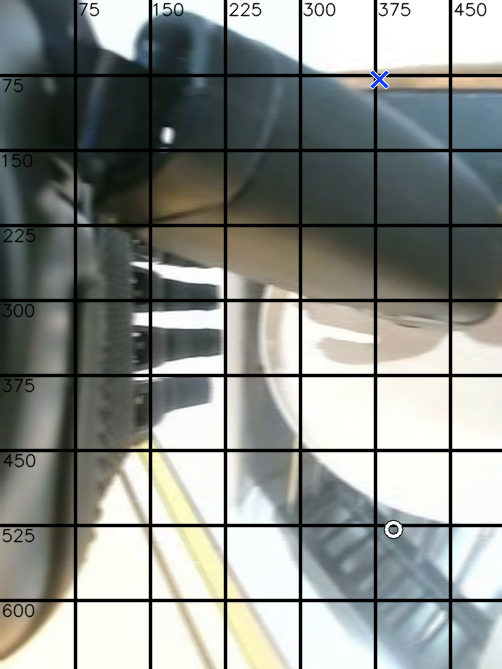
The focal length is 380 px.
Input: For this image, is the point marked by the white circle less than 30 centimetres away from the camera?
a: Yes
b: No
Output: b
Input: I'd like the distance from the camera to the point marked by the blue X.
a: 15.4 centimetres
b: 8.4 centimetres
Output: a
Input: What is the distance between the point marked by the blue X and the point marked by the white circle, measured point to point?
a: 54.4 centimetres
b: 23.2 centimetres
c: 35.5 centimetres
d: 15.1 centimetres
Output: c
